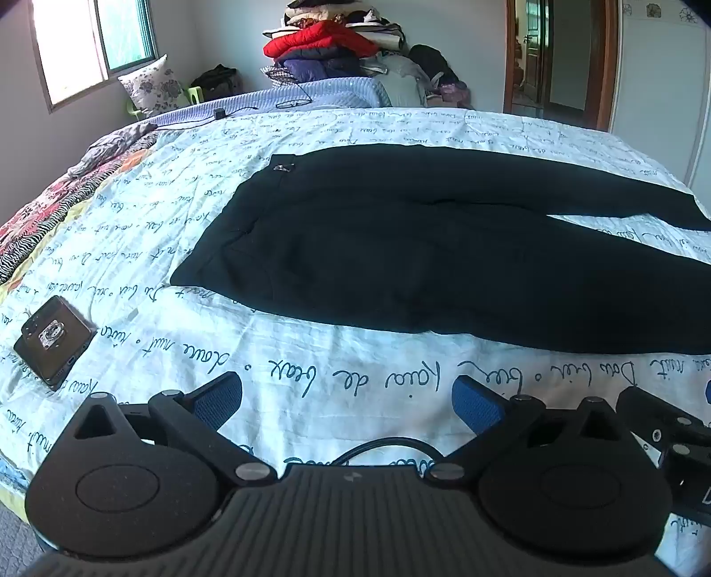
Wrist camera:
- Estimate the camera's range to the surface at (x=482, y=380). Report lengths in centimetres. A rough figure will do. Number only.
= 20
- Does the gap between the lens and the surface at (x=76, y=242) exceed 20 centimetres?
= Yes
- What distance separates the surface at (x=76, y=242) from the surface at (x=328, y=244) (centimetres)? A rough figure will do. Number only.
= 47
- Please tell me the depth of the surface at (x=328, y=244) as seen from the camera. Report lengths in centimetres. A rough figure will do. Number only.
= 32
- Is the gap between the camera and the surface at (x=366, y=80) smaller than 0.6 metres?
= No
